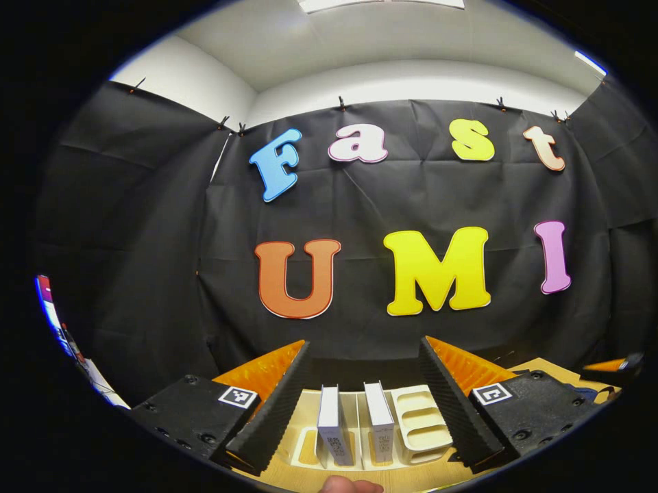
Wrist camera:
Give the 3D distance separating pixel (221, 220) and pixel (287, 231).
30.2 centimetres

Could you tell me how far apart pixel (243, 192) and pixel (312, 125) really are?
48.7 centimetres

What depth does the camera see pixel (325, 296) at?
68.4 centimetres

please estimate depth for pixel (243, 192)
87.0 centimetres

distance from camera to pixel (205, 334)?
70.8 centimetres

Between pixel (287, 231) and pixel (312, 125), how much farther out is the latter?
13.1 centimetres

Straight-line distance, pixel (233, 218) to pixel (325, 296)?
50.8 centimetres

